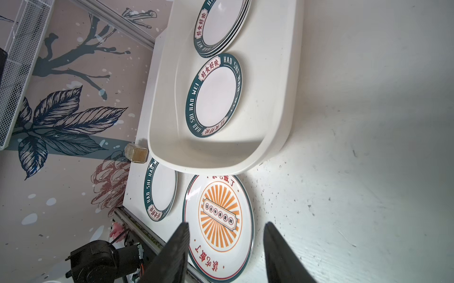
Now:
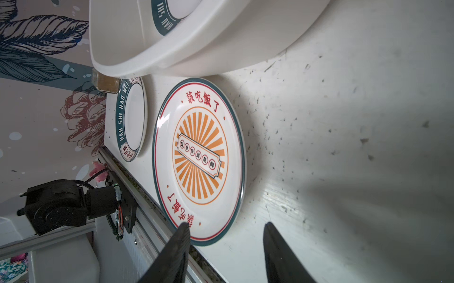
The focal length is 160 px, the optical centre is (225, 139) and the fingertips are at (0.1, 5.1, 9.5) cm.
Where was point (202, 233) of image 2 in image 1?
[224, 274]
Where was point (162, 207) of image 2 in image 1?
[191, 258]
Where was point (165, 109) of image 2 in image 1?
[194, 182]
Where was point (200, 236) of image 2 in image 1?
[223, 276]
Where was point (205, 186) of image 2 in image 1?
[226, 237]
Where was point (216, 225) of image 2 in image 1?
[235, 266]
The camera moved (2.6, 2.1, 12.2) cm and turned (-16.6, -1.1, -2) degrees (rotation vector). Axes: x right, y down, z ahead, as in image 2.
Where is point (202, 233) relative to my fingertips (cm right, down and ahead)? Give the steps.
Same point in image 1: (224, 274)
Lens distortion: small, but non-square pixels can throw off triangulation
Depth by eye ≈ 17.4 cm
Right of the camera ≈ -2.5 cm
Down from the camera ≈ 9.6 cm
From the fingertips = (right, down, depth) - fingertips = (-2.5, 9.6, 17.4) - (0.1, 5.1, 9.5) = (-2.6, 4.5, 7.9) cm
If I closed now, would that point be between the fingertips? no
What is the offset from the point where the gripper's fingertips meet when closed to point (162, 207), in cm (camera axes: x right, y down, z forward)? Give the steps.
Same point in image 1: (191, 258)
Lens distortion: small
Corrected for the turn = (191, 258) rotated by (16.6, 1.1, 2) degrees = (196, 196)
Parallax in x = 196 - 162 = 34 px
Pixels from centre = 196 - 225 = -29 px
Depth = (focal length × move right - pixels from centre × move ahead) / parallax = (160 × 2.6 - (-29) × 12.2) / 34 = (416 - (-353.8)) / 34 = 769.8 / 34 = 22.6 cm
Right of the camera ≈ -8.9 cm
Down from the camera ≈ 9.0 cm
From the fingertips = (right, down, depth) - fingertips = (-8.9, 9.0, 22.6) - (0.1, 5.1, 9.5) = (-9.0, 3.9, 13.1) cm
If I closed now, would that point be between the fingertips? no
